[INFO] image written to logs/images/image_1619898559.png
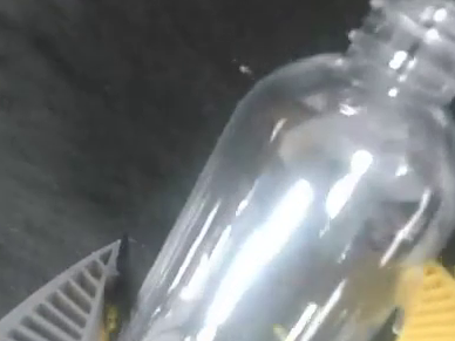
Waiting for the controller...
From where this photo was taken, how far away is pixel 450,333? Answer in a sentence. Pixel 450,333 appears at a camera distance of 10.2cm.
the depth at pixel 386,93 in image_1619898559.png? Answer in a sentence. The camera is separated from pixel 386,93 in image_1619898559.png by 10.7cm.
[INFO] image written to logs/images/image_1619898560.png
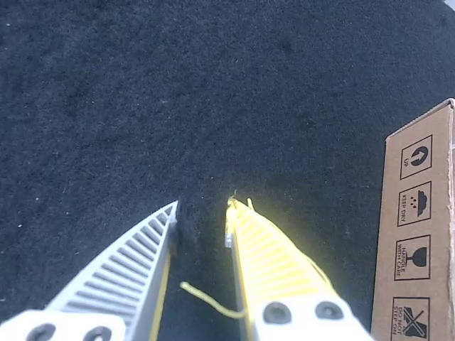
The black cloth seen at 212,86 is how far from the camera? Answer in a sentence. Along the camera's viewing axis, the black cloth seen at 212,86 is 22.3cm out.
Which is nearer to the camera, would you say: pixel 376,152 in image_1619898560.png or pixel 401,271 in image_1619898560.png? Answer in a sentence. Between pixel 376,152 in image_1619898560.png and pixel 401,271 in image_1619898560.png, the one closer to the camera is pixel 401,271 in image_1619898560.png.
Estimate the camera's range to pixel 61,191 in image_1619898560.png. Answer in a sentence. Pixel 61,191 in image_1619898560.png is at a depth of 16.8cm.
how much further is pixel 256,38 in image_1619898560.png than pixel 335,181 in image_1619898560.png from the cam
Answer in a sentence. Measured from the camera, pixel 256,38 in image_1619898560.png sits behind pixel 335,181 in image_1619898560.png by 3.4cm.
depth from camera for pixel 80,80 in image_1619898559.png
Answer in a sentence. The scene depth at pixel 80,80 in image_1619898559.png is 12.6cm.
